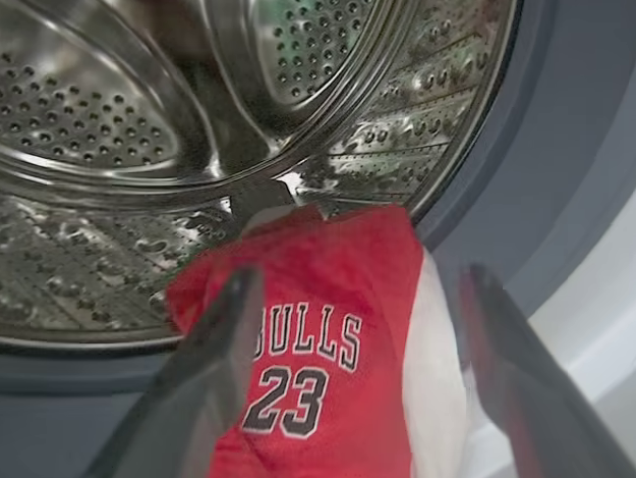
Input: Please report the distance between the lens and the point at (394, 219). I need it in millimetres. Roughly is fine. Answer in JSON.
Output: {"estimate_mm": 255}
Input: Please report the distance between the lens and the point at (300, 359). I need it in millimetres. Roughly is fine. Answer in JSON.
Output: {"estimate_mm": 231}
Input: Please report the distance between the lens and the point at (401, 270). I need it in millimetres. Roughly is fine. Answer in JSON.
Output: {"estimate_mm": 227}
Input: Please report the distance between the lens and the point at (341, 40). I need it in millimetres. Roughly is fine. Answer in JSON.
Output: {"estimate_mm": 525}
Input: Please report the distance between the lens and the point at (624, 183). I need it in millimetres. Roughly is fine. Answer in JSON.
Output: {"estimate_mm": 171}
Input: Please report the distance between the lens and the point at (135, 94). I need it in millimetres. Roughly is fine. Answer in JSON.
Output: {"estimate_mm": 493}
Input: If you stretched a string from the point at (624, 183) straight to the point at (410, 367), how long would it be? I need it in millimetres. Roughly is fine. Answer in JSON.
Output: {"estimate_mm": 107}
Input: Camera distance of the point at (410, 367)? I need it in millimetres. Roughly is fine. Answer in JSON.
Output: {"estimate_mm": 202}
